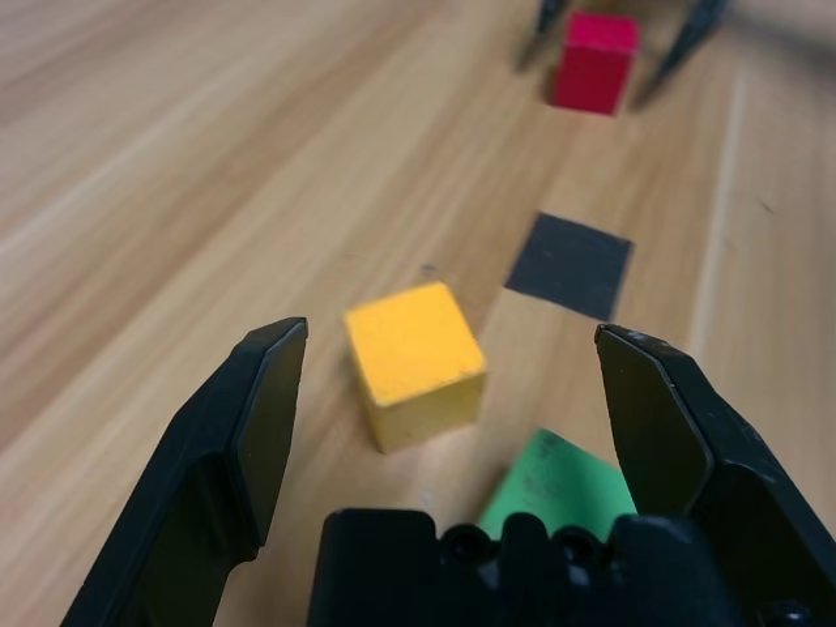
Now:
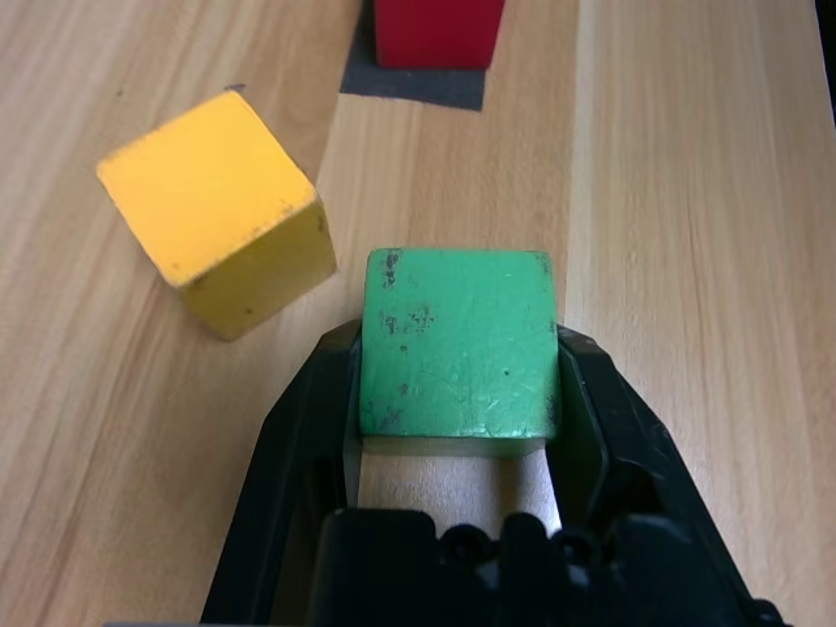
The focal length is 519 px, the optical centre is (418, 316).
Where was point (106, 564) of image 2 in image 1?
[255, 602]
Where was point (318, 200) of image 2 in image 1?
[487, 371]
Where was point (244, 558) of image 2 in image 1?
on the gripper
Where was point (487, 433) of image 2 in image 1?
hidden
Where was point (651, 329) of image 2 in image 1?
hidden
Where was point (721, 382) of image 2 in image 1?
hidden
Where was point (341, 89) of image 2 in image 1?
[505, 285]
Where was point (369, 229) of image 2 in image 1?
[506, 395]
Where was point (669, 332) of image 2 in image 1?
hidden
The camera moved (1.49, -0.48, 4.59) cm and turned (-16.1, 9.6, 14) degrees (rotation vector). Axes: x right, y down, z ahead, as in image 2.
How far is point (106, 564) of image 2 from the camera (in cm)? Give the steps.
In image 1: (255, 602)
Lens distortion: small
Corrected for the turn = (255, 602) rotated by (16.1, -9.6, -14) degrees = (234, 482)
Shift in x = 234 - 106 = 128 px
Pixels from centre = 234 - 418 = -184 px
Depth = (focal length * move right - pixels from centre * move ahead) / shift = (519 * 1.49 - (-184) * 4.59) / 128 = (773.31 - (-844.56)) / 128 = 1617.87 / 128 = 12.6 cm
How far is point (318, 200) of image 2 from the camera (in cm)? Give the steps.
In image 1: (487, 371)
Lens distortion: small
Corrected for the turn = (487, 371) rotated by (16.1, -9.6, -14) degrees = (394, 217)
Shift in x = 394 - 318 = 76 px
Pixels from centre = 394 - 418 = -24 px
Depth = (focal length * move right - pixels from centre * move ahead) / shift = (519 * 1.49 - (-24) * 4.59) / 76 = (773.31 - (-110.16)) / 76 = 883.47 / 76 = 11.6 cm
